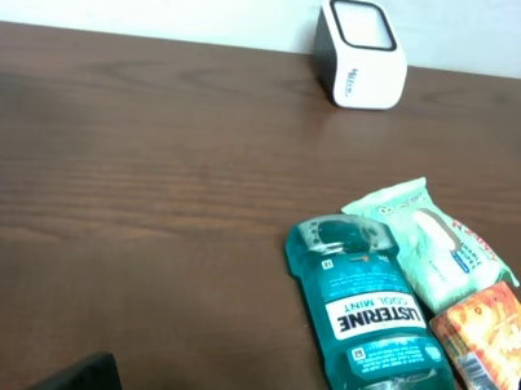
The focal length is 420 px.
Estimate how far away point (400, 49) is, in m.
0.48
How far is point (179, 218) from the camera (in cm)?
30.8
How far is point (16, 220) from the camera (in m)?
0.28
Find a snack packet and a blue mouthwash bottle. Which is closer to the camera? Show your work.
Snack packet: at (490, 337), depth ≈ 23.7 cm
Blue mouthwash bottle: at (384, 360), depth ≈ 21.3 cm
Depths: 21.3 < 23.7
Closer to the camera: blue mouthwash bottle
